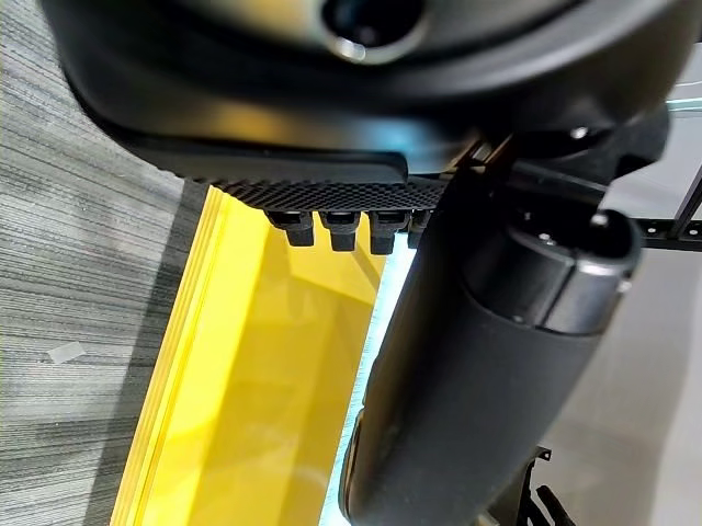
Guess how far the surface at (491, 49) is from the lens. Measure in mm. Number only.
41
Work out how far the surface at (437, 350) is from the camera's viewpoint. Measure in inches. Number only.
2.7
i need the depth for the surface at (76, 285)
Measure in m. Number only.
0.524
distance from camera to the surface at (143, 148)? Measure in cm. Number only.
5.9
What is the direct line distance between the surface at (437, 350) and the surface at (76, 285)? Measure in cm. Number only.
65.5
